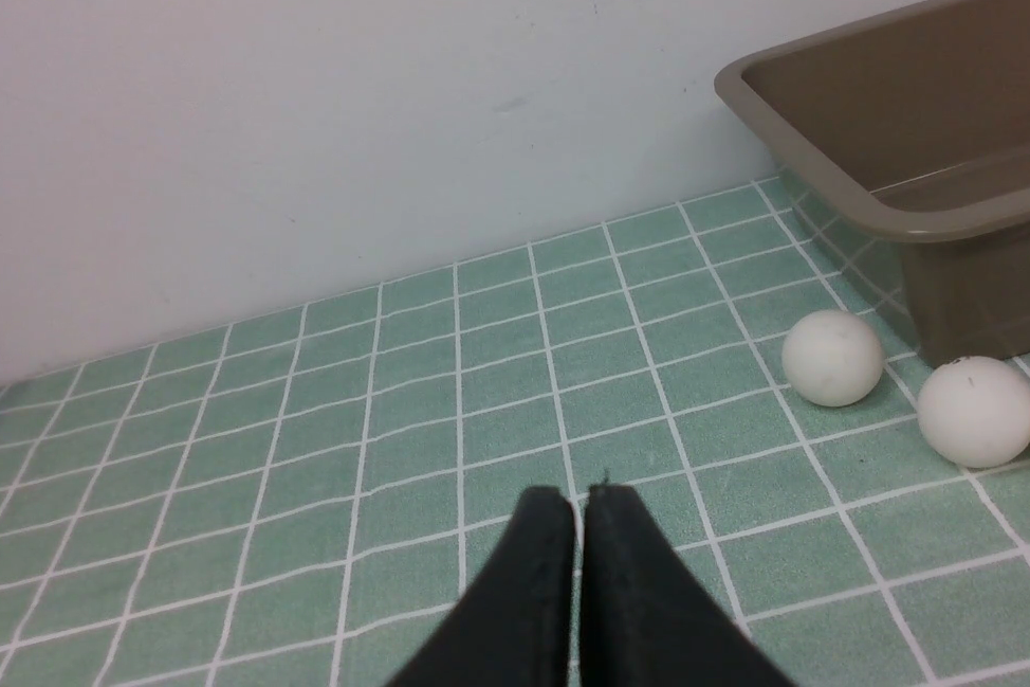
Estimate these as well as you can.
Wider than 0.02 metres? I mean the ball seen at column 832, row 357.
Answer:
Yes
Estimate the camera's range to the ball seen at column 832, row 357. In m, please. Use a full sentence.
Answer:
The range from the camera to the ball seen at column 832, row 357 is 0.379 metres.
